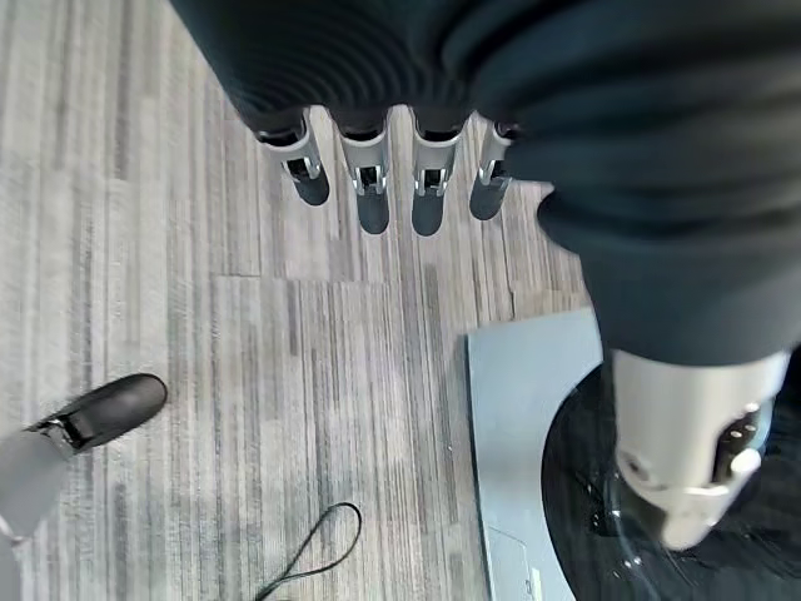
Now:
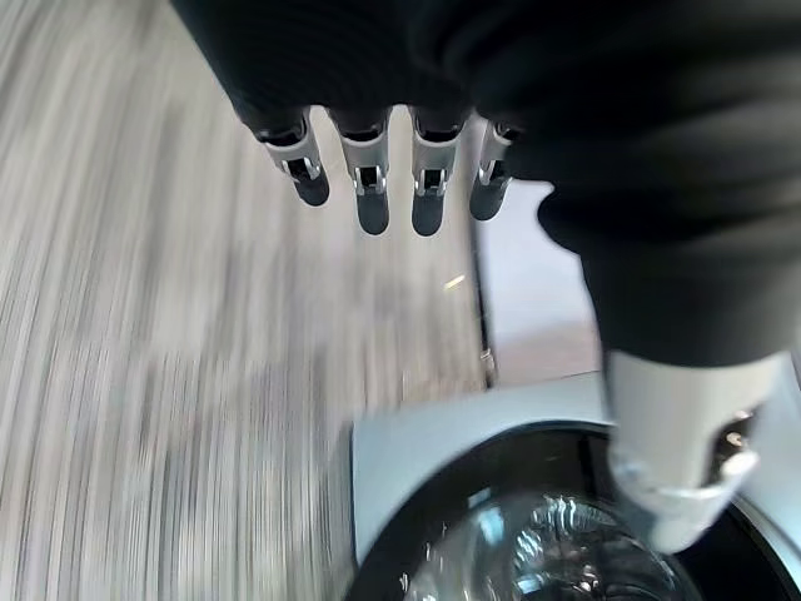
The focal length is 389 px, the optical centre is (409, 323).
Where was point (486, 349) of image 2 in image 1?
hidden
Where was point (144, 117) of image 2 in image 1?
hidden
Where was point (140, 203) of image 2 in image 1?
hidden
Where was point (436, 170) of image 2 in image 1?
on the gripper
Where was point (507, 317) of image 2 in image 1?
hidden
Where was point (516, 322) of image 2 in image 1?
hidden
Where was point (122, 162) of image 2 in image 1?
hidden
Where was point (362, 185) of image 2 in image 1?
on the gripper
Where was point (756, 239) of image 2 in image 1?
on the gripper
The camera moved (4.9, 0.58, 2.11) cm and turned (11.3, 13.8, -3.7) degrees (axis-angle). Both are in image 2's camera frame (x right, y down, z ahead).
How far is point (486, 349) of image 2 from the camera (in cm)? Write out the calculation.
In image 1: hidden, so can't triangulate
Estimated depth ≈ 115.5 cm
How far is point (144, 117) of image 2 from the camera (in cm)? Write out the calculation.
In image 1: hidden, so can't triangulate
Estimated depth ≈ 62.4 cm
